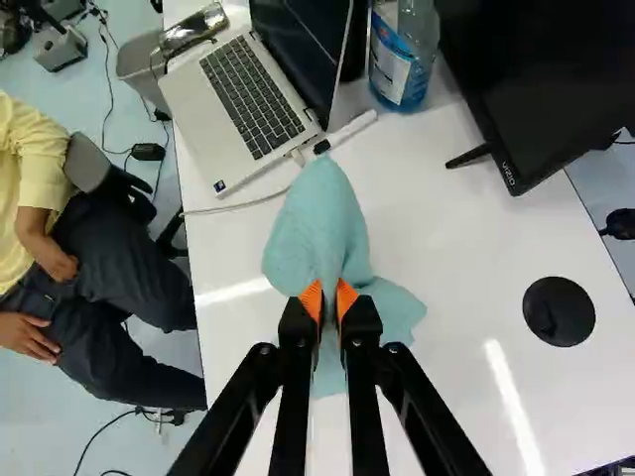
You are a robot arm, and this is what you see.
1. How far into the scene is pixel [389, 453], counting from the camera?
About 0.291 m.
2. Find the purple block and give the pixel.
Not in frame.
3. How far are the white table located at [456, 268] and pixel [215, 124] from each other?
About 0.467 m.
